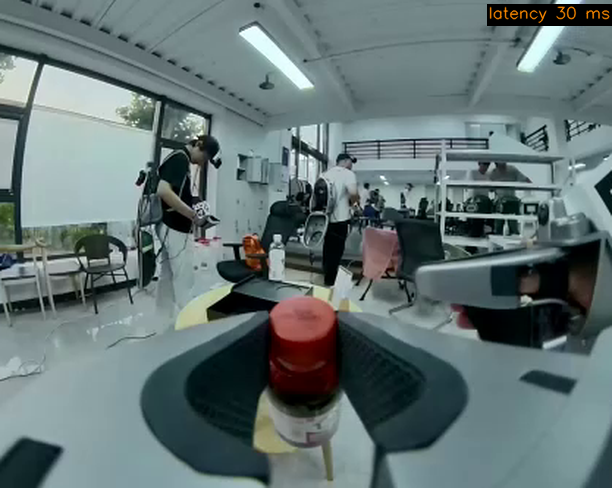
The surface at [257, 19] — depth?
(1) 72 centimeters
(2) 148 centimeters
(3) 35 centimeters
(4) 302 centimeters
2
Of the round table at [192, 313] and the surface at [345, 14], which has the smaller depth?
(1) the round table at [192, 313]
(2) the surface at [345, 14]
1
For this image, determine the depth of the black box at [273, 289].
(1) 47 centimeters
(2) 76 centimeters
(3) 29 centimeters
2
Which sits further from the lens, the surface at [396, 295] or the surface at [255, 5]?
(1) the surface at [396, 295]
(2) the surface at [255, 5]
1
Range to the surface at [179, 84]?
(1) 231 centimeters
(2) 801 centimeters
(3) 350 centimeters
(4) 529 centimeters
1
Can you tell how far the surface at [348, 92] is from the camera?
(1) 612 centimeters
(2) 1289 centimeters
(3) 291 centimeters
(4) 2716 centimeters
3
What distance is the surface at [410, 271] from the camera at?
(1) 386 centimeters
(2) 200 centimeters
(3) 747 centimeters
2
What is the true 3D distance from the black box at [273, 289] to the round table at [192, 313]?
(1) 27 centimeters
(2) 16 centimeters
1
